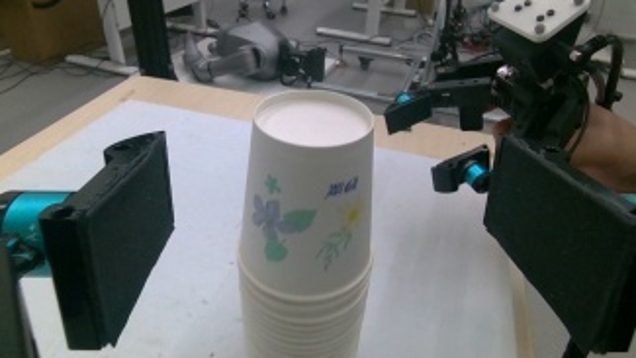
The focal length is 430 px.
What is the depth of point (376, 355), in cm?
29.3
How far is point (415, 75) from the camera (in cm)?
206.1
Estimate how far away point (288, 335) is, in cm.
21.8
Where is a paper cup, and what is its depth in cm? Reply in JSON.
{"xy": [304, 239], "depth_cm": 18.8}
